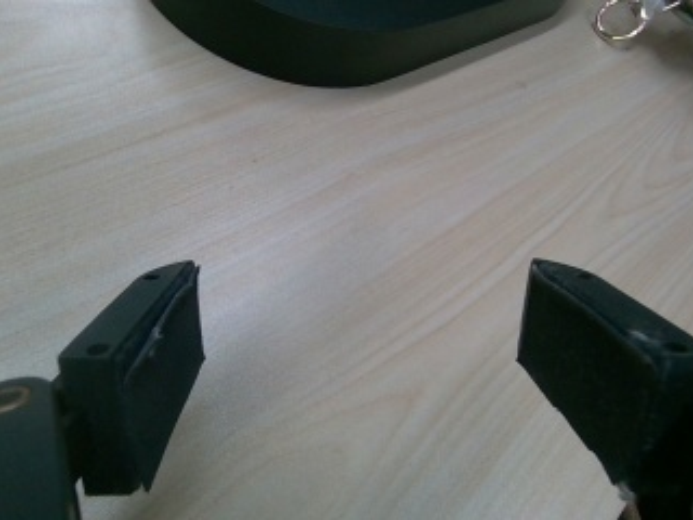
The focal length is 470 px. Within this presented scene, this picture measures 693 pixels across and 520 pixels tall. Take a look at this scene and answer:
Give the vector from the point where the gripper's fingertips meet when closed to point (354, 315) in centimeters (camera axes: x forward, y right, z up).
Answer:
(4.1, 0.0, -1.1)

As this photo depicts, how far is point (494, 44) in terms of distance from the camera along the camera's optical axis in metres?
0.26

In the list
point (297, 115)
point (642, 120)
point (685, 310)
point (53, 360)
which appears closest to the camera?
point (53, 360)

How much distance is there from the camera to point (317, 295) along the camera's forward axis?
0.503 ft

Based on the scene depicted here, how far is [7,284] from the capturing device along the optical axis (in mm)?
121

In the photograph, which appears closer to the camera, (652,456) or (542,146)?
(652,456)

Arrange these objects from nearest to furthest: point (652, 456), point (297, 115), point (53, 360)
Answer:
point (652, 456)
point (53, 360)
point (297, 115)

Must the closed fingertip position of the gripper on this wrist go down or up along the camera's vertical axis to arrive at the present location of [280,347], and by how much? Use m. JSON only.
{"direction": "down", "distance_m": 0.019}

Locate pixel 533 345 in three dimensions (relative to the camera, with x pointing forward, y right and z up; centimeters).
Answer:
(9.9, 3.8, -1.8)

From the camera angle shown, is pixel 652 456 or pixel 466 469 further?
pixel 466 469

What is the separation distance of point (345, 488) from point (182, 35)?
175mm

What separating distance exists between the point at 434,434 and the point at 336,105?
0.436 feet

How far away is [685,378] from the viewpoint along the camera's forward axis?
69 millimetres

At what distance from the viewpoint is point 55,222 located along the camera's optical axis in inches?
5.25

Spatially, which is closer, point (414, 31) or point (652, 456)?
point (652, 456)

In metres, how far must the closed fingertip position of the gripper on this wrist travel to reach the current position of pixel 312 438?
0.05

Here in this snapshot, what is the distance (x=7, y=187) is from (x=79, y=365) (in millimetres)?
103

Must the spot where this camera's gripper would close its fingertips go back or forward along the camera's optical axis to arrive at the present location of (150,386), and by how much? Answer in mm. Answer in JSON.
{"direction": "back", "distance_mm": 43}

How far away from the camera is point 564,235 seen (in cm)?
20.9

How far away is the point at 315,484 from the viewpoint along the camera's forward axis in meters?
0.13

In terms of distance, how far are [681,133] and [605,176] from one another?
8.8 centimetres

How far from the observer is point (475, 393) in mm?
158

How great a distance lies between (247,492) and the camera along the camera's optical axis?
0.395 ft

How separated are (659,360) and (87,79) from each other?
18.0 cm

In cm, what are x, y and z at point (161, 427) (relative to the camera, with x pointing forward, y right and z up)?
(7.5, -3.0, -2.7)

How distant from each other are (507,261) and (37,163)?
6.69 inches

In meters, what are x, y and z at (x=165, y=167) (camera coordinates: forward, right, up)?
(0.155, -0.061, 0.031)
